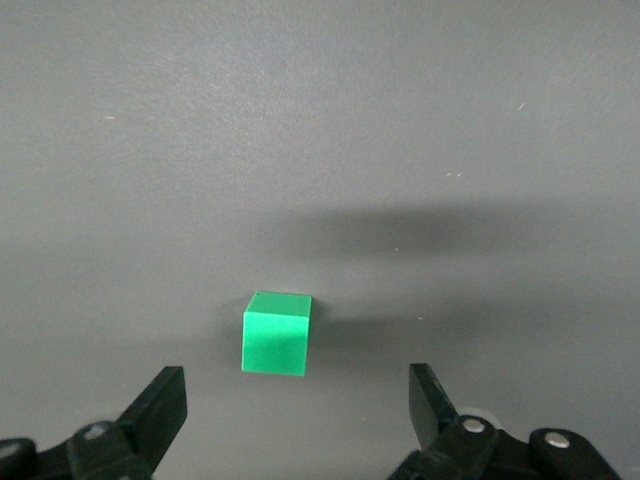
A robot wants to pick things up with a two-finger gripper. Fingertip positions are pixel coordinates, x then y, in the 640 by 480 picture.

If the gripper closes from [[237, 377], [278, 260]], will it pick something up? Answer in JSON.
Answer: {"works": true}

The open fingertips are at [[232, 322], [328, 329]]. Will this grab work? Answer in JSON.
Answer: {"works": true}

